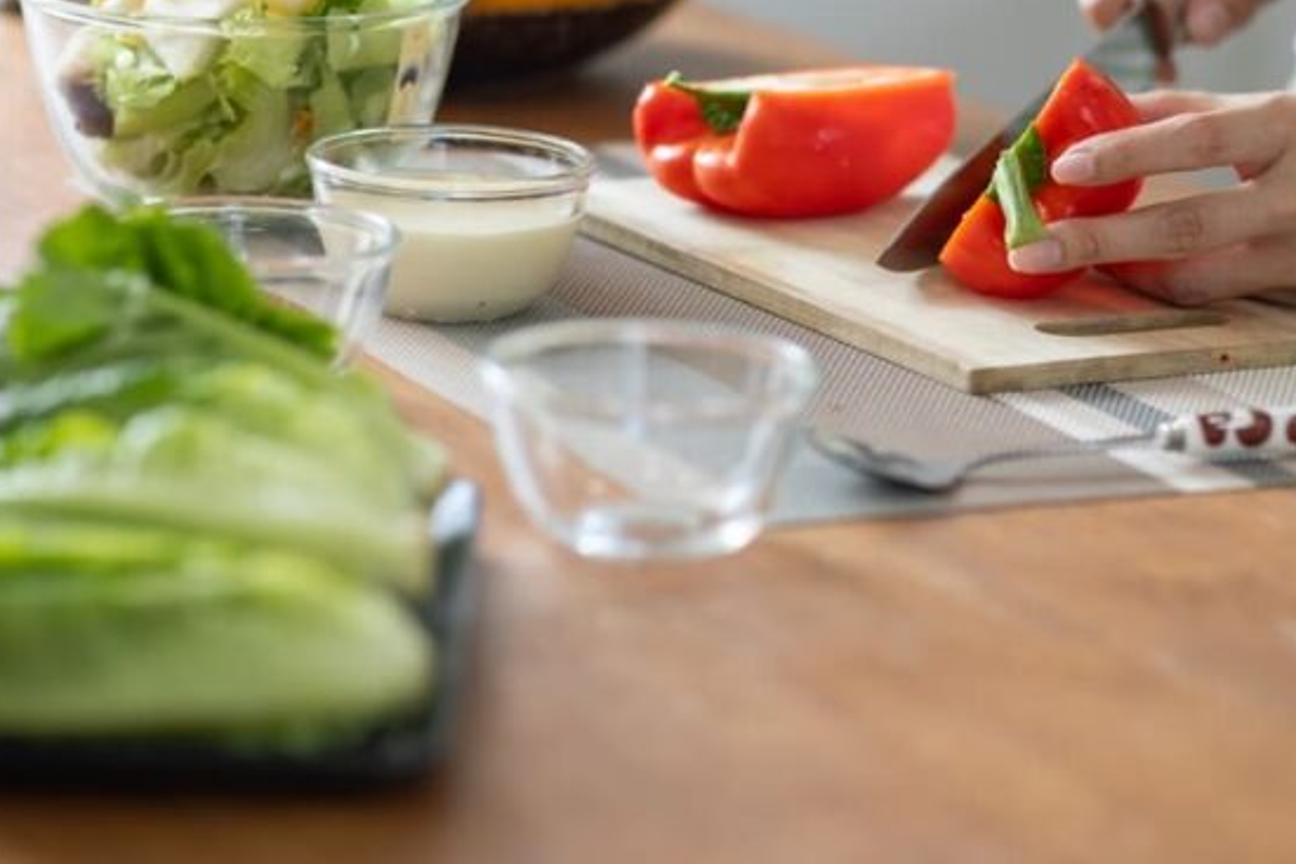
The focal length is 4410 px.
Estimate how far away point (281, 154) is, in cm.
148.5
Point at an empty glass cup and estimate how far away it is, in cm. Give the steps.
Pixel: (646, 432)
Endpoints: (491, 422), (792, 436)
Span in the image = √((792 − 491)² + (436 − 422)²) = 301 px
Real span ≈ 8.1 cm
Distance = focal length × real span ÷ span in the image = 4410 × 8.1 ÷ 301 = 118.7 cm
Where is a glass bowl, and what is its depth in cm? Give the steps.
Pixel: (227, 78)
Endpoints: (38, 88), (448, 55)
Span in the image = √((448 − 38)² + (88 − 55)²) = 411 px
Real span ≈ 13.8 cm
Distance = focal length × real span ÷ span in the image = 4410 × 13.8 ÷ 411 = 148.1 cm
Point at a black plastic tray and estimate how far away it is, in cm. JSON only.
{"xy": [215, 759], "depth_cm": 101.3}
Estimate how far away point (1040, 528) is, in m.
1.235
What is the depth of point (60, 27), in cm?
148.3
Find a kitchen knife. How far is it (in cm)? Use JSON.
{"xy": [1108, 55], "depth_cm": 172.1}
